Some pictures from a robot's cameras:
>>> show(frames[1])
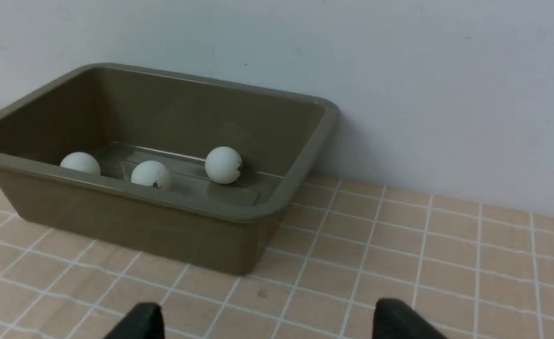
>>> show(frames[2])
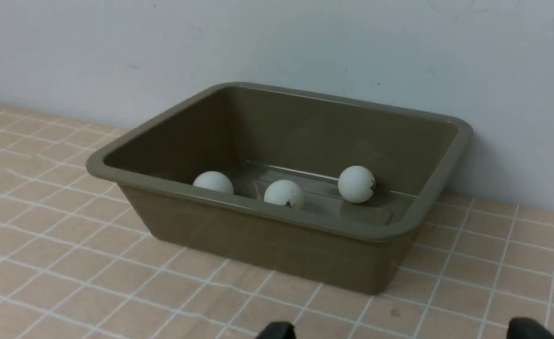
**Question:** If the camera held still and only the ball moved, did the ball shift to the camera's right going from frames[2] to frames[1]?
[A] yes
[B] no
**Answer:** B

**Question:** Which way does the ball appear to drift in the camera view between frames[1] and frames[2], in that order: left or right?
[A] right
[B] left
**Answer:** A

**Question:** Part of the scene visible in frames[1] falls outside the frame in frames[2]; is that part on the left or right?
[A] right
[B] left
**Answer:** A

